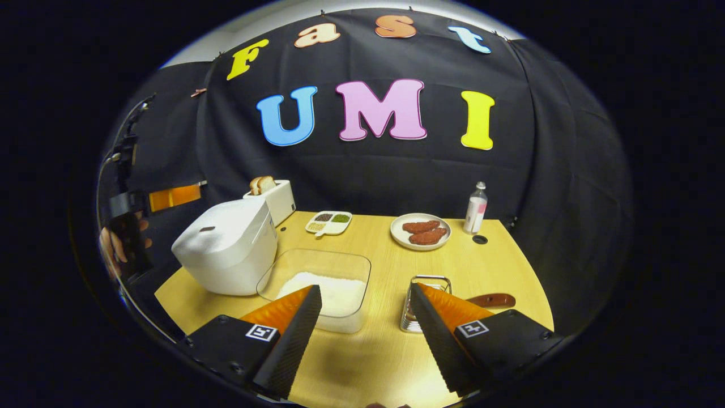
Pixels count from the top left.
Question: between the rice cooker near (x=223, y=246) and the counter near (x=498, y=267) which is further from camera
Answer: The counter is further.

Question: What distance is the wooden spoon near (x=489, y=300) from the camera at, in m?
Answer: Maybe 0.273 m.

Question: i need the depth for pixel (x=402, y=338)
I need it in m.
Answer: About 0.245 m from the camera.

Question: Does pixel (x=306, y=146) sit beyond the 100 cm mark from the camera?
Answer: No.

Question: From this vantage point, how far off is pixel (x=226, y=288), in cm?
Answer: Roughly 28.9 cm.

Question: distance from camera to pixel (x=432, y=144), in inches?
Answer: Somewhere near 25.6 in.

